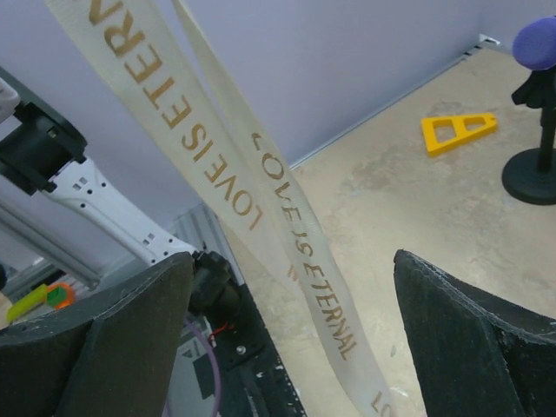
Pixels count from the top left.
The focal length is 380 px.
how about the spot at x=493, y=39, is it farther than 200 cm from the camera No.
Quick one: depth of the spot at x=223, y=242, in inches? 29.3
